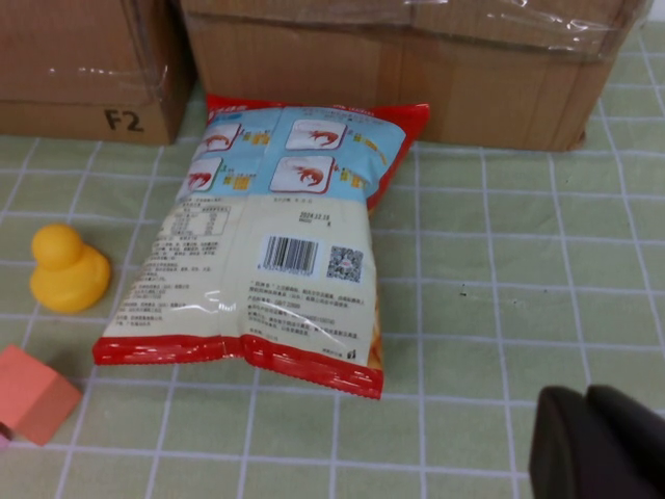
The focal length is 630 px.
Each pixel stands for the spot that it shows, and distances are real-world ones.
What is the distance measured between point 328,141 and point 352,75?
0.237 ft

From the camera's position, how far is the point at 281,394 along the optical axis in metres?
0.36

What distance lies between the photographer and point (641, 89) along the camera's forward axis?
1.679 ft

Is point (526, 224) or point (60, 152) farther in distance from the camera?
point (60, 152)

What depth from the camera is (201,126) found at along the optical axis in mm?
490

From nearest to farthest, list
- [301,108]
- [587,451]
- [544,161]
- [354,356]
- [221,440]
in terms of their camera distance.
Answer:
[587,451]
[354,356]
[221,440]
[301,108]
[544,161]

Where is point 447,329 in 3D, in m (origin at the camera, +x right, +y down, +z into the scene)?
(0.072, 0.040, 0.388)

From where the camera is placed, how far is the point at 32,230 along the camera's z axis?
1.419 ft

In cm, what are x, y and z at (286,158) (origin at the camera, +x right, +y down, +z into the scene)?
(-2.7, -6.4, 38.2)

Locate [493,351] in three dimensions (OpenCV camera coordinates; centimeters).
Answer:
(9.8, 5.3, 37.9)

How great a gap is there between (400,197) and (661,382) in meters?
0.20

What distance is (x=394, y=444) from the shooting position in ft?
1.14

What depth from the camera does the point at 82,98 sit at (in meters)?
0.44

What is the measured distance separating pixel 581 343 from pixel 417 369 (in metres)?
0.10

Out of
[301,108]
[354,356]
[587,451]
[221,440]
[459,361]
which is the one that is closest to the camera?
[587,451]

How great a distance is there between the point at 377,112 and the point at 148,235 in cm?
17.7

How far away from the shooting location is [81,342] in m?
0.38

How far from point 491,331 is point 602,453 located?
0.993ft

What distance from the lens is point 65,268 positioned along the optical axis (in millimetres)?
384

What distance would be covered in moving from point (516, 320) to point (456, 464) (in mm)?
100

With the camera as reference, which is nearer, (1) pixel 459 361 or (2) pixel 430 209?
(1) pixel 459 361

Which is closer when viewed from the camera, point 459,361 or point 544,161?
point 459,361

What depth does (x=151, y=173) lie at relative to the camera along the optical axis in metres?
0.46
